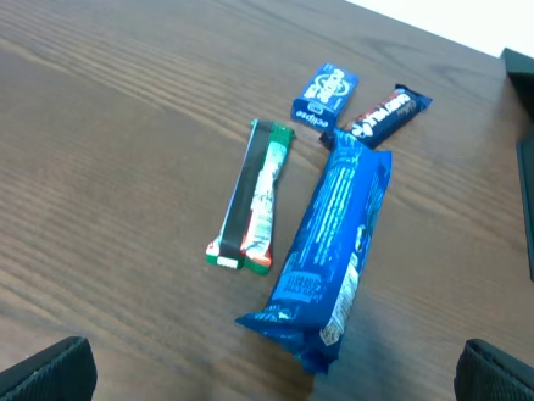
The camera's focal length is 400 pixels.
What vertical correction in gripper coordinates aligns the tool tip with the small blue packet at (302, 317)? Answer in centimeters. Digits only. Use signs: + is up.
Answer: -5.4
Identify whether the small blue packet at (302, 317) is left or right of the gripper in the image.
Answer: right
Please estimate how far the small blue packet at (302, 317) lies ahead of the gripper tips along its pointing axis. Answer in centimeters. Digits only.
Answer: 8.0
